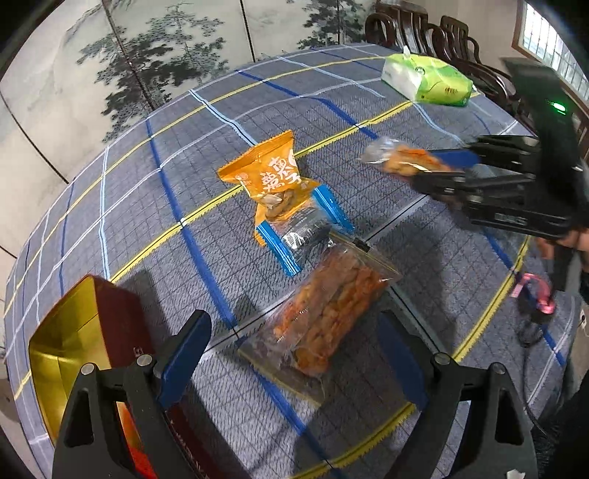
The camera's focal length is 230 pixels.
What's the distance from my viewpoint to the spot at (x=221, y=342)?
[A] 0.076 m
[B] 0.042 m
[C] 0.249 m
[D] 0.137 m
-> [D]
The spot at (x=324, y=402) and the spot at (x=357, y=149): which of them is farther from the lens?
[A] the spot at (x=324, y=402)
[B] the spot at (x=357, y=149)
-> [B]
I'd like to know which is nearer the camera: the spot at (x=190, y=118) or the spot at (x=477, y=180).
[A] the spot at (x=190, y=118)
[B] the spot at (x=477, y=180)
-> [B]
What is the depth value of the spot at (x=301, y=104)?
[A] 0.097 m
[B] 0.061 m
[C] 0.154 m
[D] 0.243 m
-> [D]
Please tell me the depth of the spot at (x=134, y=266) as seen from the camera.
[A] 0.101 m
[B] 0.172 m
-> [B]
